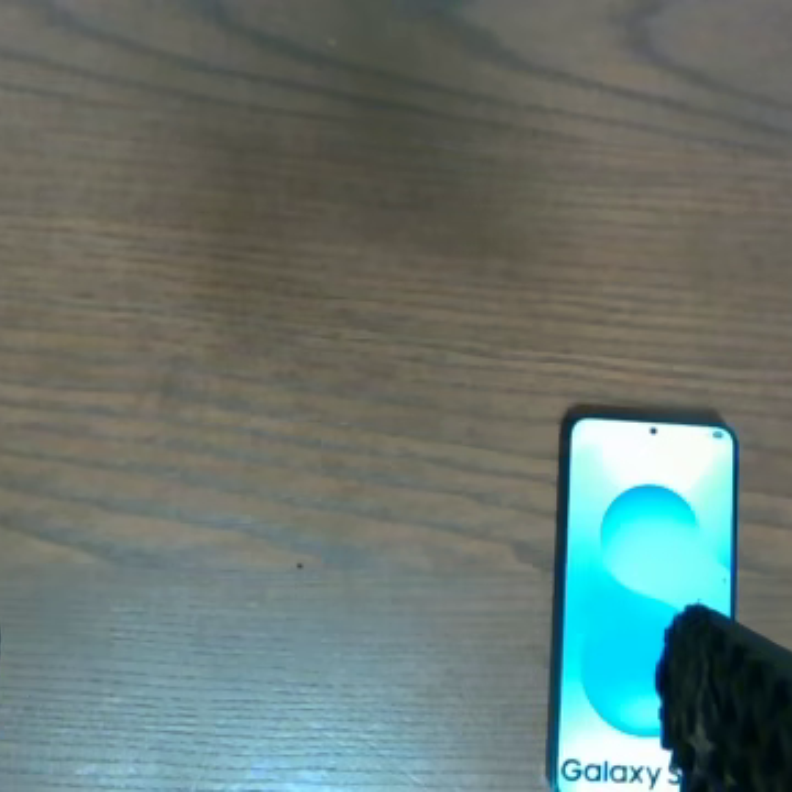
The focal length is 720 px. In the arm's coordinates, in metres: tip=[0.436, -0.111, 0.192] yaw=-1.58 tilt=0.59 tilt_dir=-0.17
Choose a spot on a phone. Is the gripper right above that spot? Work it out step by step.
Phone: at (645, 502)
Where the gripper would land: (271, 538)
Offset right in the image ≈ 0.155 m
Offset up in the image ≈ 0.015 m
Image right, in the arm's axes = (cos(yaw), sin(yaw)) = (cos(-1.58), sin(-1.58)) = (-0.009, -1.000)
Image up, in the arm's axes = (-sin(yaw), cos(yaw)) = (1.000, -0.009)
Move = offset right × image right + offset up × image up = 0.155 × (-0.009, -1.000) + 0.015 × (1.000, -0.009) = (0.014, -0.155) m
New position = tip + move = (0.436, -0.111) + (0.014, -0.155) = (0.450, -0.266) m
Length of the move = √(0.014² + (-0.155)²) = 0.156 m
Lined up (within 0.02 m)? 0.156 ≥ 0.02, so no
